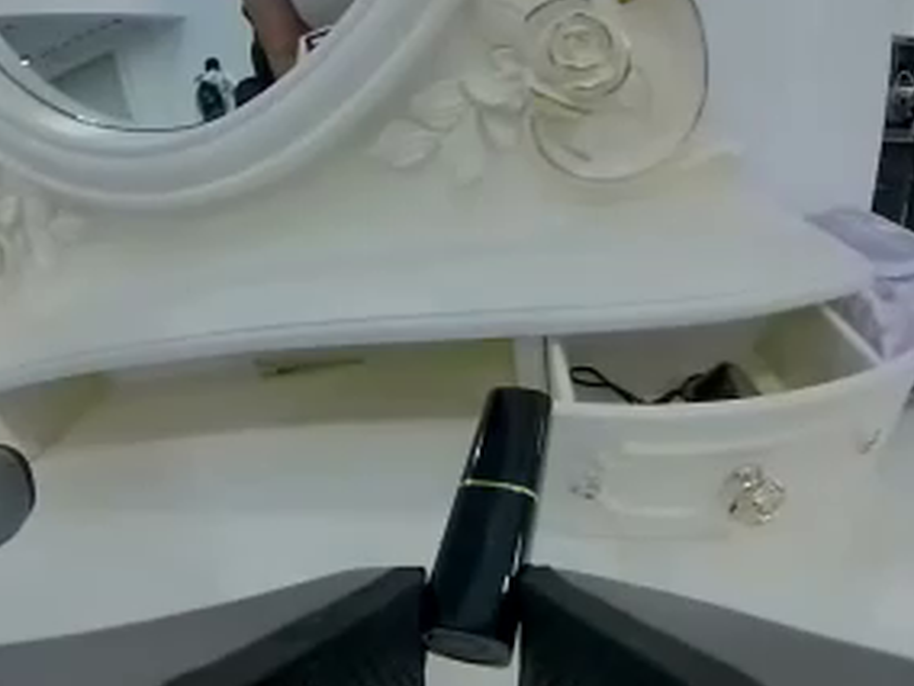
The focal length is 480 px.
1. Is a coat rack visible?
No.
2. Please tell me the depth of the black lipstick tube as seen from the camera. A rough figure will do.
It's 5 inches away.
